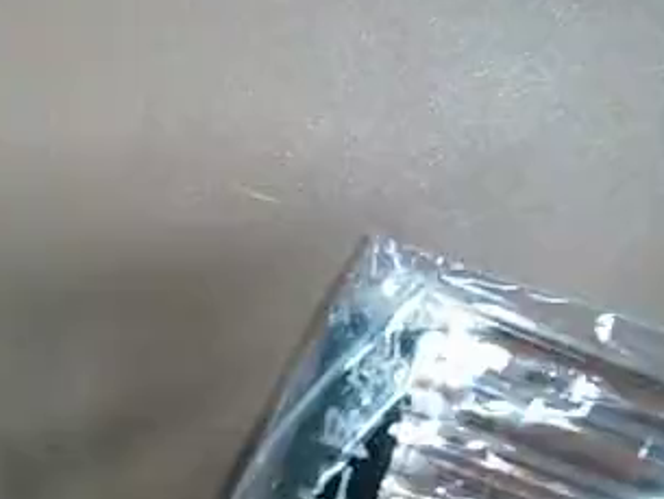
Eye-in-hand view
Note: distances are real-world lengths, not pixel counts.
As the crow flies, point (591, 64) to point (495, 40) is 19 millimeters.
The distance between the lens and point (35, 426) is 158 millimeters.
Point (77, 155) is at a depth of 157 millimeters.
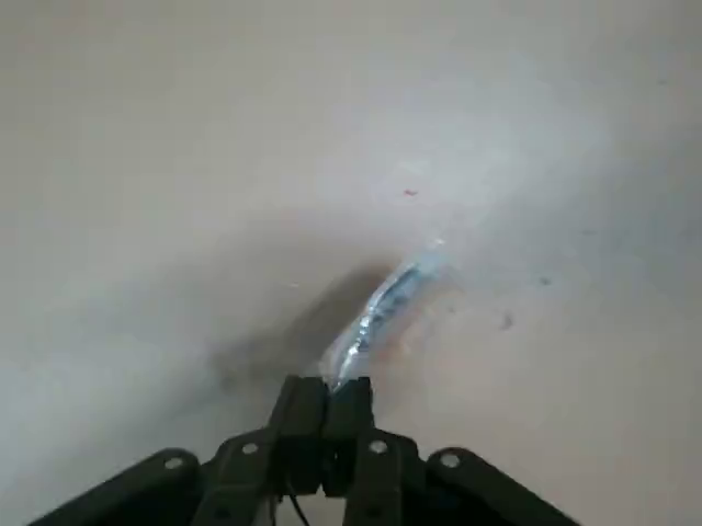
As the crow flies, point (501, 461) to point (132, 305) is 258 millimeters.
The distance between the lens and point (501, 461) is 274 millimeters.
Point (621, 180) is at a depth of 260 millimeters.
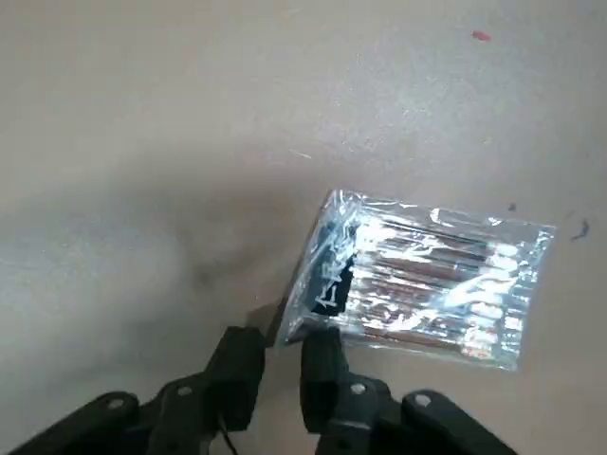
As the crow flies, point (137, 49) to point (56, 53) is 35 millimeters.
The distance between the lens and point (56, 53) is 156 millimeters.
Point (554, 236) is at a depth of 174 millimeters.
